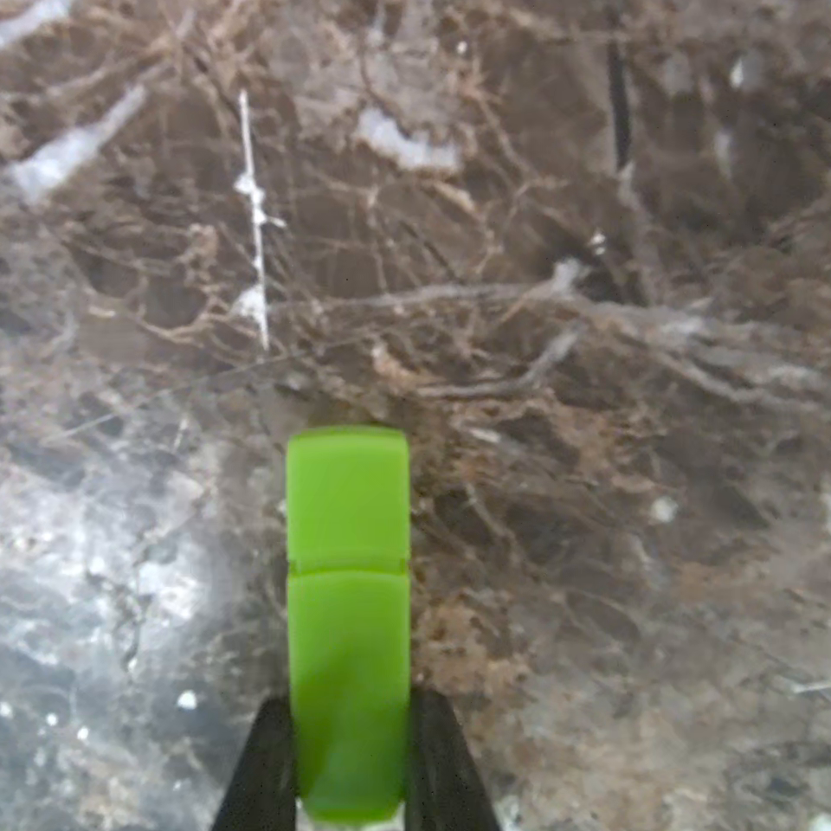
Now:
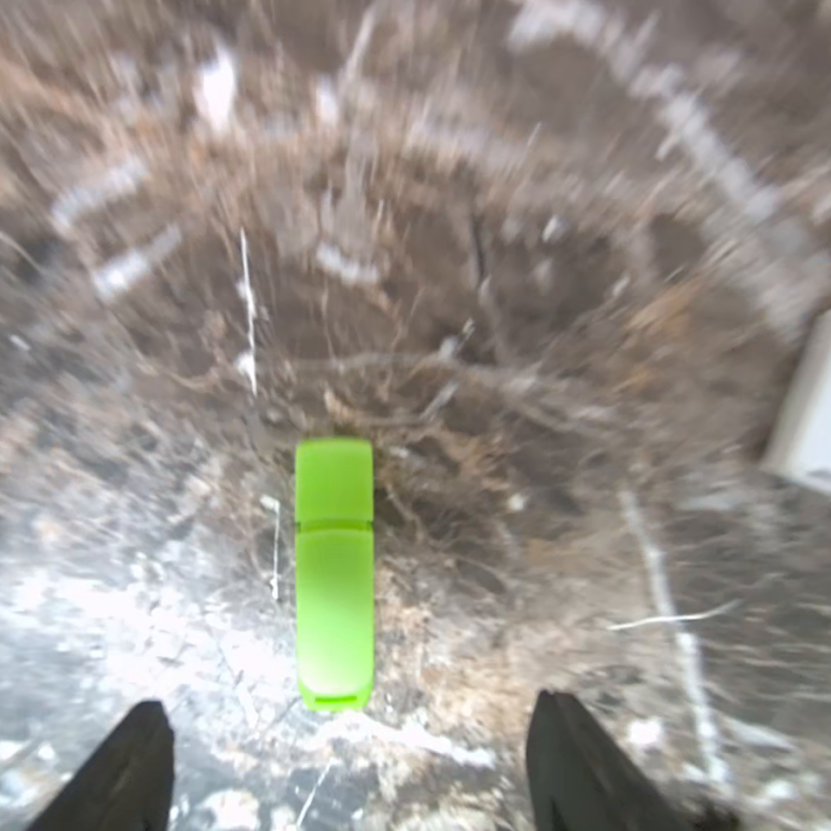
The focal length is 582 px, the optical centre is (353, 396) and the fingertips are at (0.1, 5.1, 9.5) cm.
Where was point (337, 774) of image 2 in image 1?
out of view
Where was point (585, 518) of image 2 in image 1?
[767, 533]
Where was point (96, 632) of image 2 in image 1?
[49, 690]
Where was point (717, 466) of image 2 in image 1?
out of view
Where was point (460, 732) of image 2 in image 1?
[567, 829]
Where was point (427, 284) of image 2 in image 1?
[535, 171]
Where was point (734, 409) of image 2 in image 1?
out of view
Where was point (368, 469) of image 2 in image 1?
[407, 477]
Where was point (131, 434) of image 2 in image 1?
[84, 412]
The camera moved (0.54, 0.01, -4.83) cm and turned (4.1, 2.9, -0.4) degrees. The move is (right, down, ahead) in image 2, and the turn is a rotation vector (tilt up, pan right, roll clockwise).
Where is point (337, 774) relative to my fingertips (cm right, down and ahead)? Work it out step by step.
Same point in image 1: out of view, so can't triangulate
Estimated depth: about 14.9 cm
Right of the camera: about -0.4 cm
Down from the camera: about 9.0 cm
From the fingertips = (right, down, depth) - fingertips = (-0.4, 9.0, 14.9) - (0.1, 5.1, 9.5) = (-0.5, 3.9, 5.4) cm
Would closing now pinch that exact spot? no
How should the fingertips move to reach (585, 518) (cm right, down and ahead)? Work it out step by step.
Same point in image 1: (767, 533)
Lens distortion: small
With the camera's turn undone = (767, 533) rotated by (-4.1, -2.9, 0.4) degrees = (730, 575)
Parallax in x = 730 - 585 = 145 px
Pixels from centre = 730 - 353 = 377 px
Depth = (focal length * move right - pixels from centre * move ahead) / parallax = (582 * 0.54 - 377 * (-4.83)) / 145 = (314.28 - (-1820.91)) / 145 = 2135.19 / 145 = 14.7 cm
Right of the camera: about 5.9 cm
Down from the camera: about 2.9 cm
From the fingertips = (right, down, depth) - fingertips = (5.9, 2.9, 14.7) - (0.1, 5.1, 9.5) = (5.8, -2.2, 5.2) cm
Would closing now pinch that exact spot? no
